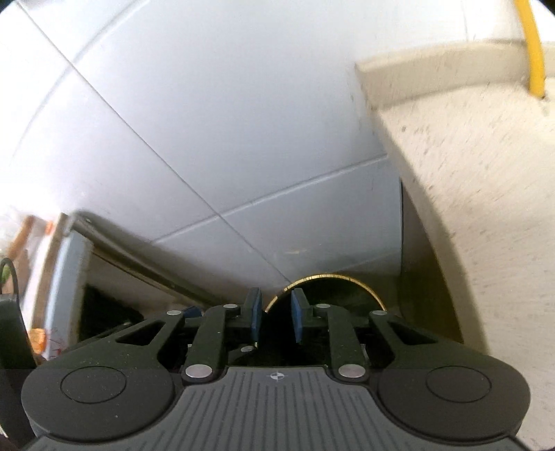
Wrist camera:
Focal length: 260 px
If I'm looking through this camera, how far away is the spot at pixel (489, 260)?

About 10.3cm.

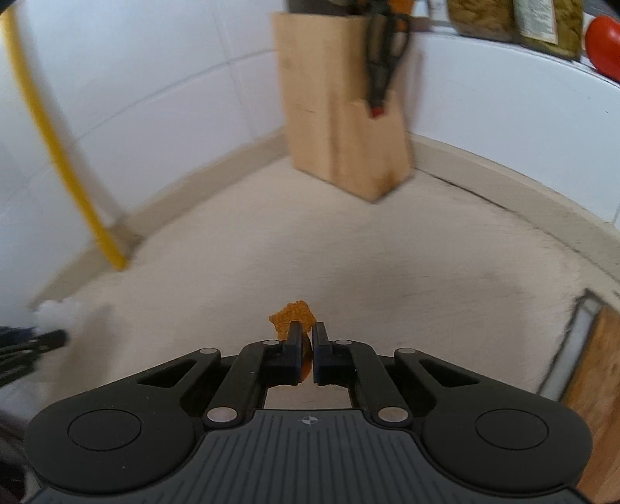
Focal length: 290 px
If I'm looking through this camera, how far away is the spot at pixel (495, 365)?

About 15.9cm.

